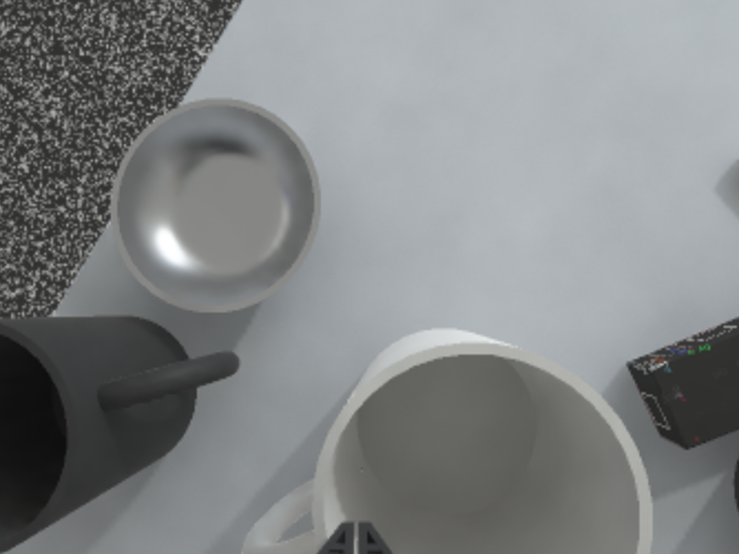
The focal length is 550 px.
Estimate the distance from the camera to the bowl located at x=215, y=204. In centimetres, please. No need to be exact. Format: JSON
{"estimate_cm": 25}
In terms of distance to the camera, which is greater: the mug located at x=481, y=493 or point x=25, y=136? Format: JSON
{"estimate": "point x=25, y=136"}
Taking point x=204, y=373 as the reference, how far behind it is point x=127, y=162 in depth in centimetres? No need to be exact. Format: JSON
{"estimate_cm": 5}
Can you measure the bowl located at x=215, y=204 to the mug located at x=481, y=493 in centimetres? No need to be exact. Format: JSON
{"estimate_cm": 18}
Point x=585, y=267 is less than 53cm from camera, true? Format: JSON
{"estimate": true}
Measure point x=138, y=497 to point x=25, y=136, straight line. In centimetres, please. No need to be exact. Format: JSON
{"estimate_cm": 116}
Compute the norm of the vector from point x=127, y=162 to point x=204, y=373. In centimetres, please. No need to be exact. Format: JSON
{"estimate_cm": 11}
